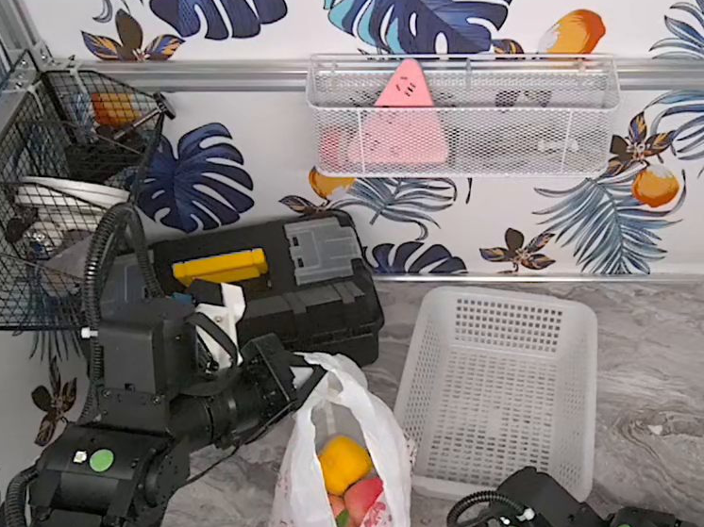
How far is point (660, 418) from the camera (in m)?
1.066
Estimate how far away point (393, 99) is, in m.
0.906
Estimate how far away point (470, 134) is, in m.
0.978
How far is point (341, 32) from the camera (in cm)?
91.7
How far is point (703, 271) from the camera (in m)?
1.273
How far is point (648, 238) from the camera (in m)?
1.219
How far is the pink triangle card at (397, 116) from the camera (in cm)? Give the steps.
Edge pixels: (397, 68), (397, 165)
Physical size: about 12.0 cm
Size in pixels = 165 - 68 = 97 px
Focal length: about 700 px
Distance from the camera = focal length * physical size / size in pixels = 700 * 12.0 / 97 = 86.6 cm
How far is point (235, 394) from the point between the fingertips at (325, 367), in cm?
12.9
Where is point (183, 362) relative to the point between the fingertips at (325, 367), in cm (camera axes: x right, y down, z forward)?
-7.8, -0.5, -17.3
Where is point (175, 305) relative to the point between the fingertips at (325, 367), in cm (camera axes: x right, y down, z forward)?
-8.8, -4.8, -16.3
